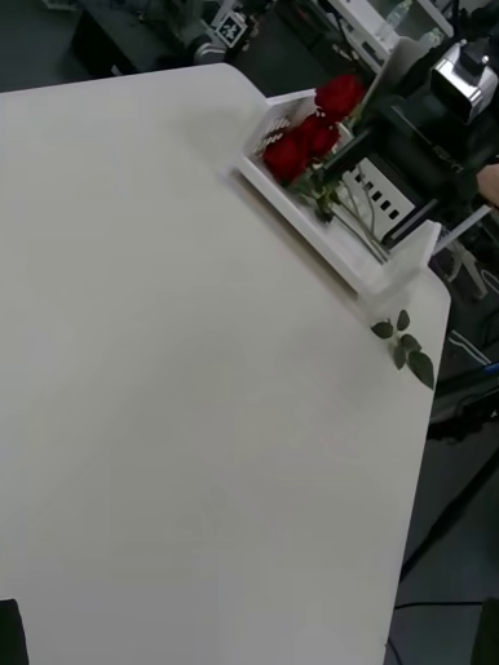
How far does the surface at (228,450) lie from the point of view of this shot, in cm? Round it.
Around 52 centimetres
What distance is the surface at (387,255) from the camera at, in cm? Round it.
Around 103 centimetres
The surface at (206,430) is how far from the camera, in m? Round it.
Around 0.51 metres
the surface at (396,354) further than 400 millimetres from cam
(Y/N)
Y
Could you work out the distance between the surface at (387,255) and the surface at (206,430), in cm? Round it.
Around 66 centimetres
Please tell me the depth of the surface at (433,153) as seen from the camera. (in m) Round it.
Around 0.43 metres
